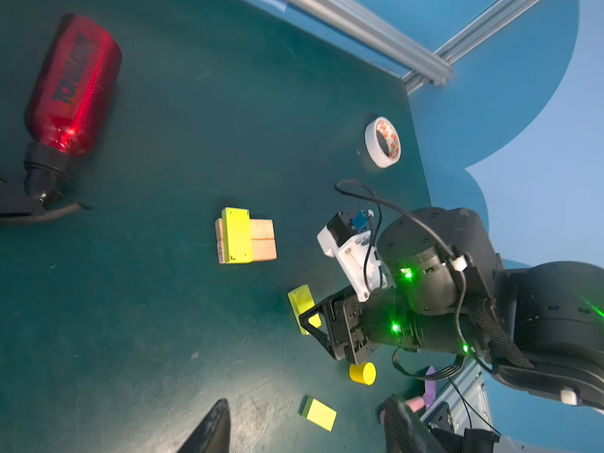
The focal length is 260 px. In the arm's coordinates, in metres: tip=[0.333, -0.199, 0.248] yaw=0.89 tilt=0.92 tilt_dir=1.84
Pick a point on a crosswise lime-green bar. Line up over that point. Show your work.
Crosswise lime-green bar: at (237, 235)
Spot straight below the gripper: (167, 351)
Gap right in the picture ≈ 0.055 m
Gap up in the picture ≈ 0.120 m
Picture right, in the arm's axes = (cos(yaw), sin(yaw)) = (cos(0.89), sin(0.89)) = (0.629, 0.777)
Picture up, in the arm's axes = (-sin(yaw), cos(yaw)) = (-0.777, 0.629)
Move = gap right × picture right + gap up × picture up = 0.055 × (0.629, 0.777) + 0.120 × (-0.777, 0.629) = (-0.059, 0.118) m
Goal = tip + move = (0.333, -0.199) + (-0.059, 0.118) = (0.274, -0.081) m
Distance to move = √((-0.059)² + 0.118²) = 0.132 m
Already lined up (within 0.02 m)? 0.132 ≥ 0.02, so no
